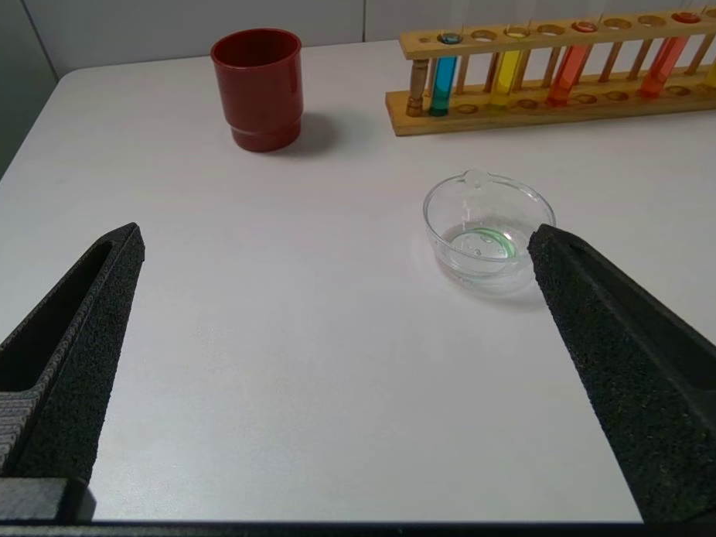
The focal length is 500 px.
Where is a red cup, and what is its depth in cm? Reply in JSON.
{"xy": [257, 116], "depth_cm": 45.4}
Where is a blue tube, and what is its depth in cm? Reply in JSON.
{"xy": [446, 63], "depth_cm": 44.6}
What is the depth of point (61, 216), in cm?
43.5
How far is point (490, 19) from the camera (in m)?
0.628
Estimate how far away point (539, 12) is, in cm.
62.4
